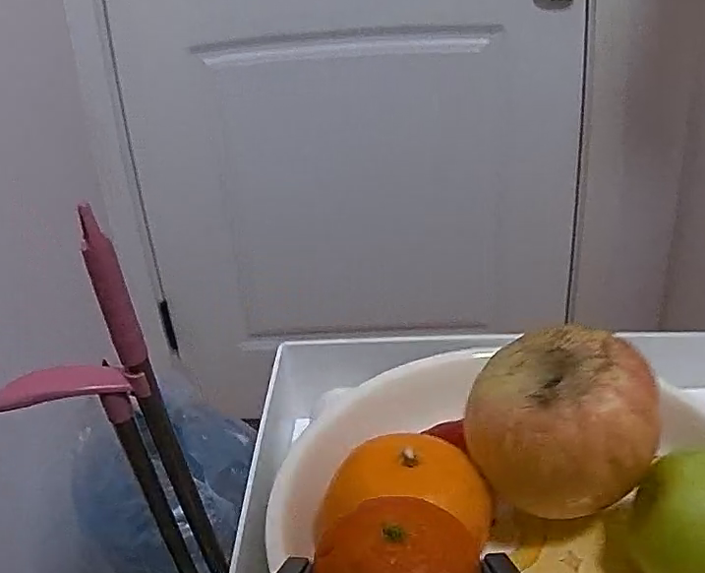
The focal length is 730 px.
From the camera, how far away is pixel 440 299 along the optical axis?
1.337 m

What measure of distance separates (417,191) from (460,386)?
0.925m

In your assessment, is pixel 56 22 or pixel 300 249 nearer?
pixel 56 22

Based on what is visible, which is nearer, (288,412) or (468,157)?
(288,412)

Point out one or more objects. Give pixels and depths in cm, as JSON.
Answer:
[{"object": "green fruit", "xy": [702, 524], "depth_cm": 21.7}]

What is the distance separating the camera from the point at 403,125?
1173 millimetres

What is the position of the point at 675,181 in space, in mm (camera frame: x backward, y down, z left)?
(-1189, -198, -554)

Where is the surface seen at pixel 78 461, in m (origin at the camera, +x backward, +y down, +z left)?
(-0.915, 0.222, 0.370)

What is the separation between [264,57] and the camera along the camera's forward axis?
112.6 cm

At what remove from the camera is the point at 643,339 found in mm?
336

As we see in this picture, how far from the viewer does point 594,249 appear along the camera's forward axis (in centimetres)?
126.5

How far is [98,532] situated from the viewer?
2.746 feet

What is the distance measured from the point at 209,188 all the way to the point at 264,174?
0.325 ft

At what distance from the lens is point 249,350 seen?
1.410 metres

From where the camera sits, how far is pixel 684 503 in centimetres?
22.2

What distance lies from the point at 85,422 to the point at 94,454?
222 millimetres

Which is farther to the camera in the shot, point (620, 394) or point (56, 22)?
point (56, 22)

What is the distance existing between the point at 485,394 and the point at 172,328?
3.928ft
